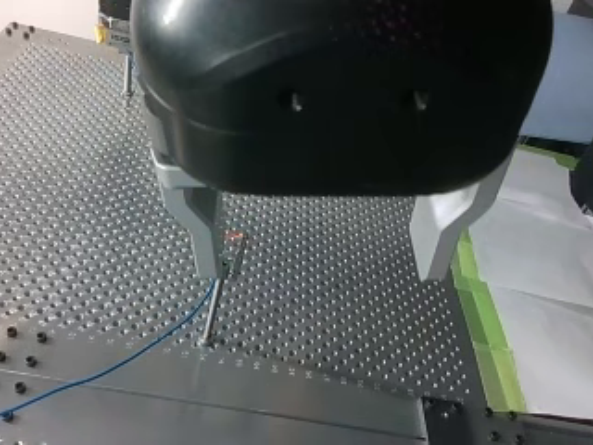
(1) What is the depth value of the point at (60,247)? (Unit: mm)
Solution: 671 mm
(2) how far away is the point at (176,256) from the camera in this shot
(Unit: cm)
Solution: 70.9 cm
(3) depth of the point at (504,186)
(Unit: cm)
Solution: 104.6 cm
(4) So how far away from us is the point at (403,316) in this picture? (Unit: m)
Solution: 0.729 m
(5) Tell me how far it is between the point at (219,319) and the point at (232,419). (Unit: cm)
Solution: 12.6 cm
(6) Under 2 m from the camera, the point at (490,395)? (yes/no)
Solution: Yes
